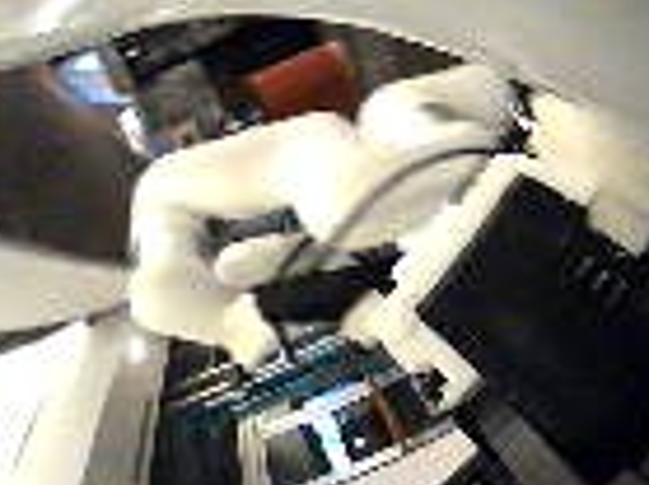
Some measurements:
The actual distance between the surface at x=380, y=104 and the surface at x=399, y=202 is close to 0.14 metres.
Ranking the surface at x=450, y=184 and the surface at x=11, y=310 by depth, the farther comes out as the surface at x=11, y=310.
The estimated distance from the surface at x=291, y=142 to the surface at x=301, y=193 is 0.05 metres.
The surface at x=291, y=142 appears at a camera distance of 0.32 metres.
